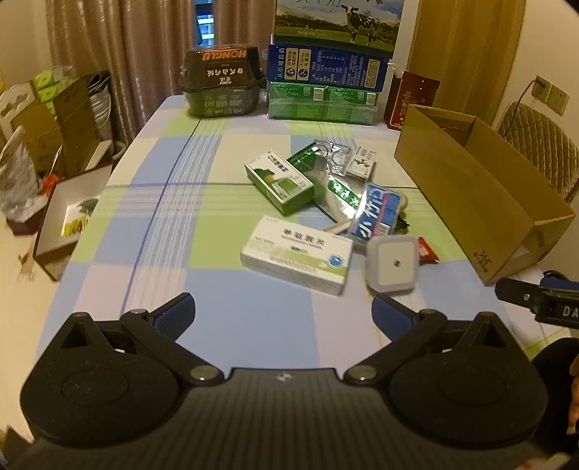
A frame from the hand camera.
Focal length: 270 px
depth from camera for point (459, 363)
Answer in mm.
54
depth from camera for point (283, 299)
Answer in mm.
297
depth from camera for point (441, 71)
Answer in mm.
685
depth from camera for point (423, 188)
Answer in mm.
449
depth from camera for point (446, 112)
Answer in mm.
455
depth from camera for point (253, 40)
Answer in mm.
1245
